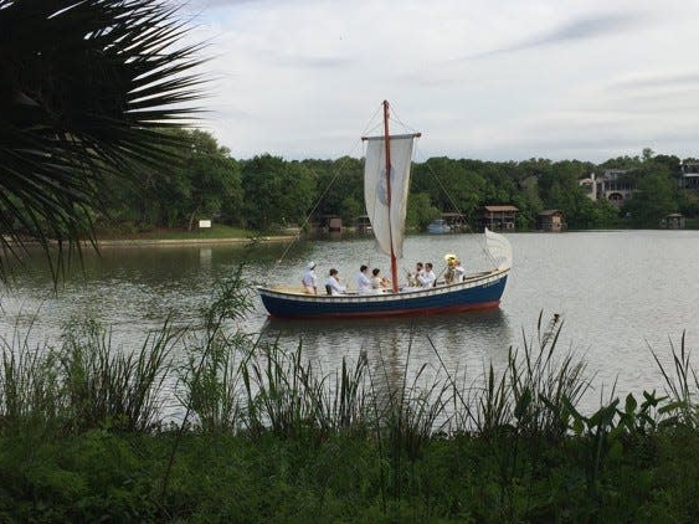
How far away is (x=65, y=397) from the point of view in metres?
6.49

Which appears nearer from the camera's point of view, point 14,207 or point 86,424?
point 14,207

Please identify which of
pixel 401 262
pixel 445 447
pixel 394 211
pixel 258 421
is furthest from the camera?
pixel 401 262

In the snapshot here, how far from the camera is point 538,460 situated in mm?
4985

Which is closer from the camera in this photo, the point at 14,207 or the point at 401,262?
the point at 14,207

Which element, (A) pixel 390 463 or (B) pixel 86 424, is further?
(B) pixel 86 424

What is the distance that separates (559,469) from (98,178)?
2.99m

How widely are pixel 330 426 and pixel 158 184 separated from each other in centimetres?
218

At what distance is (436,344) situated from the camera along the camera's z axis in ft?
65.2

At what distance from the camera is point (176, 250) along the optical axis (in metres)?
67.7

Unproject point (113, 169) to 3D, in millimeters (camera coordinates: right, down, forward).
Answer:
(-1455, -570, 5565)

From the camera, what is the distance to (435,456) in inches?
199

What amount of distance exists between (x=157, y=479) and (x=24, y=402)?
93.2 inches

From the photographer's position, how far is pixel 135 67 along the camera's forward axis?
205 inches

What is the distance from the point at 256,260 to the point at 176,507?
212 centimetres

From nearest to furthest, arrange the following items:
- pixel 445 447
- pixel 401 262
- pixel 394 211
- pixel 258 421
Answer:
1. pixel 445 447
2. pixel 258 421
3. pixel 394 211
4. pixel 401 262

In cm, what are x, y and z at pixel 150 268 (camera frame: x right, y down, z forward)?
(-993, 34, 4512)

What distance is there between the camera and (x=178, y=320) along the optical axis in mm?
23825

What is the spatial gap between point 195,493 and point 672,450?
2.23m

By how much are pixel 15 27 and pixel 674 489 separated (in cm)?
371

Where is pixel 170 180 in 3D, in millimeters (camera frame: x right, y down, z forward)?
(-1134, -516, 5726)

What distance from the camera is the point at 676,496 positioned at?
4009 millimetres

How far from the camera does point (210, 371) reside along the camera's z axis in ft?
20.2
